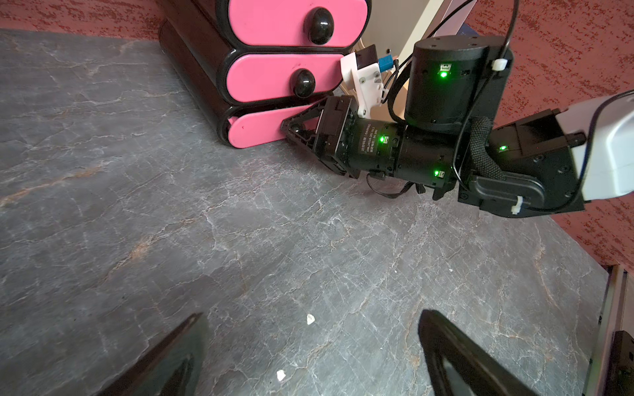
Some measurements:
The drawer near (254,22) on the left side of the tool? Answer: yes
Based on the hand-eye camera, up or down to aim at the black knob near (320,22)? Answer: up
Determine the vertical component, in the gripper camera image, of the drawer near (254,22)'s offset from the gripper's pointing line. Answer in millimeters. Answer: 128 up
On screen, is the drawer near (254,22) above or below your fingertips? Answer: above
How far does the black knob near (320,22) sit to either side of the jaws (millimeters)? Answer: 6 to the right
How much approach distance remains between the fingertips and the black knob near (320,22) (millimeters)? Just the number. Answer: 205
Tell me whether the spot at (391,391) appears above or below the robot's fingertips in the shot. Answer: below
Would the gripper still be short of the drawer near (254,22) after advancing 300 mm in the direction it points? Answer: no
